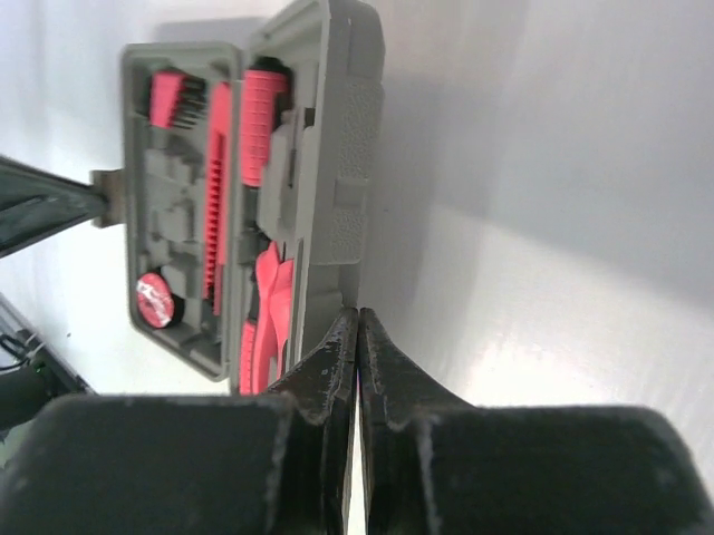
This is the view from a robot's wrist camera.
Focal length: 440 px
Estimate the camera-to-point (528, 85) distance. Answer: About 0.163 metres
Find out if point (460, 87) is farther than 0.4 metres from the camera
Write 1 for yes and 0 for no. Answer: 0
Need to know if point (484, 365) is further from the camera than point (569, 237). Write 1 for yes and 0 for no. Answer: 1
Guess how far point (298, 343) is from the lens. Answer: About 0.146 metres
